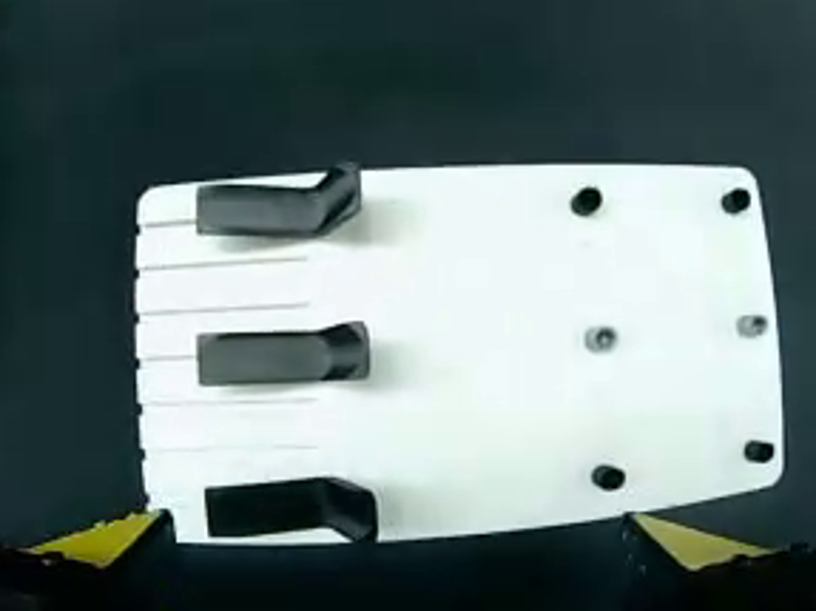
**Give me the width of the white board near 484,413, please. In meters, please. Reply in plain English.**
From the image, the width of the white board near 484,413 is estimated at 0.158 m.

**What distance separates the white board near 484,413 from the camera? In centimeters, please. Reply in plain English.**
From the lens, the white board near 484,413 is about 24.5 cm away.

